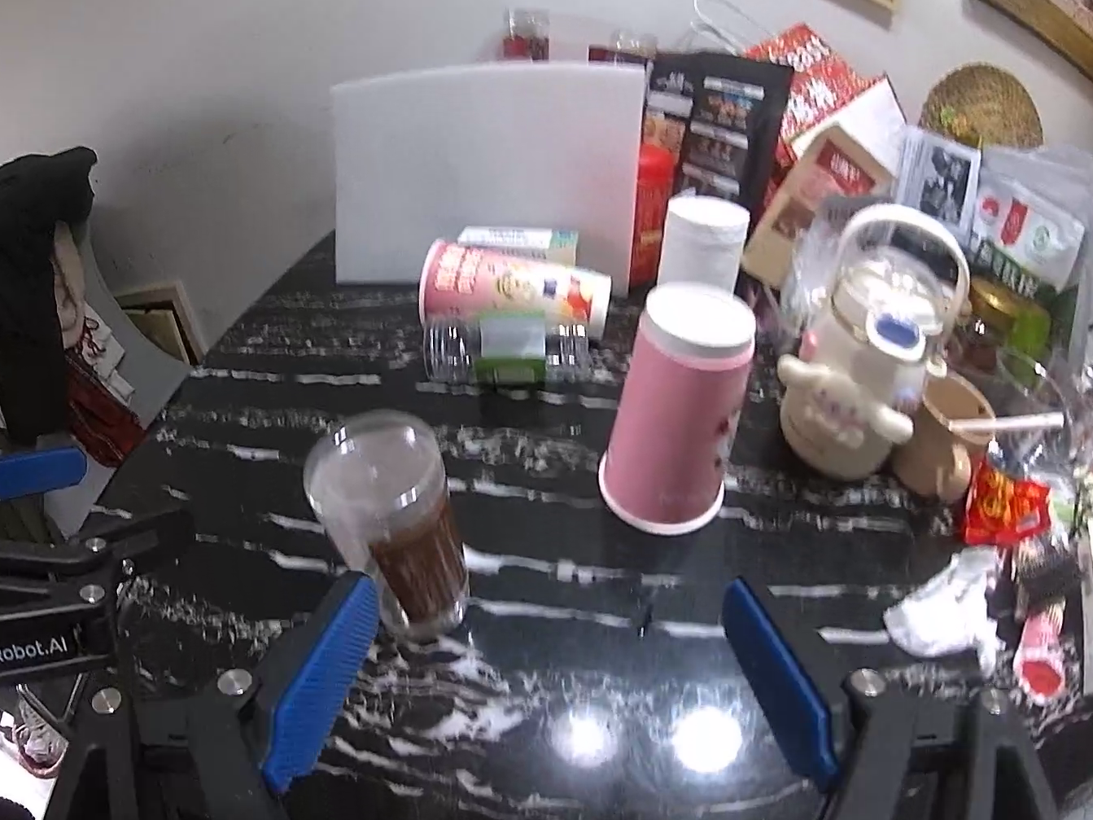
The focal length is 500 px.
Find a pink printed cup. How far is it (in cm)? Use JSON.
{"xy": [663, 466], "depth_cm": 28.6}
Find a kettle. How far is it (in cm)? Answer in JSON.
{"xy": [871, 348], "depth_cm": 26.4}
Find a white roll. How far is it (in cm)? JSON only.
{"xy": [704, 242], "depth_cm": 38.4}
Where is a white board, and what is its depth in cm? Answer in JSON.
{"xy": [437, 153], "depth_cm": 45.8}
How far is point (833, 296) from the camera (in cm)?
29.2
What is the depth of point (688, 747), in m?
0.218
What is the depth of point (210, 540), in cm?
30.1
